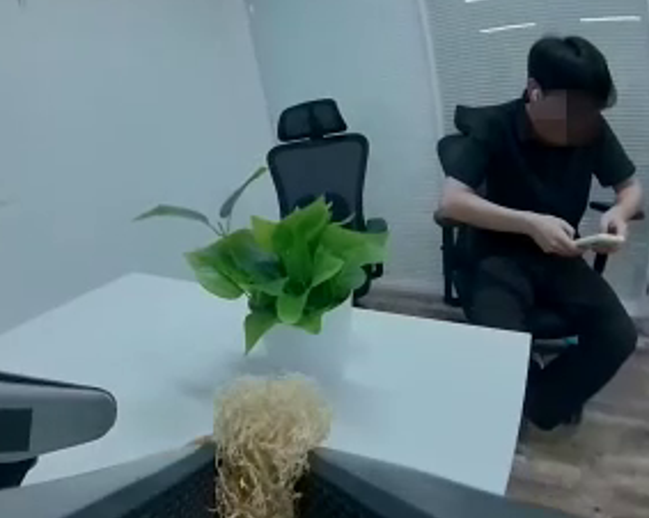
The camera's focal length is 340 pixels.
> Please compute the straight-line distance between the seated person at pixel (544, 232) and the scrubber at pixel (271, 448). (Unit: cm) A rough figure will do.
94cm
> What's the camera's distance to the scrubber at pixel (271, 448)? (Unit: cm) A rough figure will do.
9cm
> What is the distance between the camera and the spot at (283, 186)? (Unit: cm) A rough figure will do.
177cm
